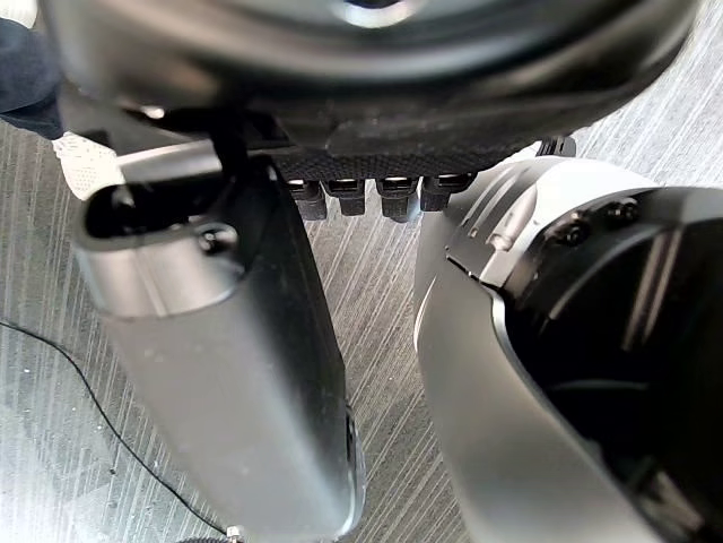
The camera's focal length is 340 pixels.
**Question:** How far does the point at (462,55) lie from the point of view of this shot?
A: 0.8in
B: 1.7in
C: 3.8in
D: 0.4in
**Answer:** B: 1.7in

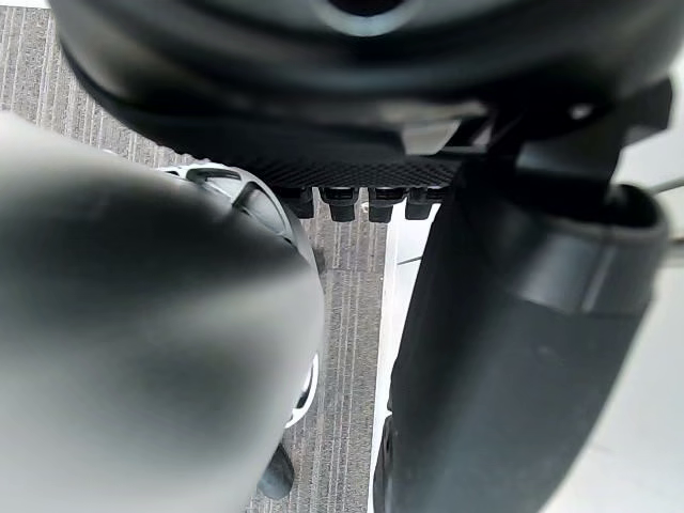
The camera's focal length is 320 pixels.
**Question:** How far does the point at (107,188) lie from the point of view of this shot?
A: 2.9in
B: 1.5in
**Answer:** A: 2.9in

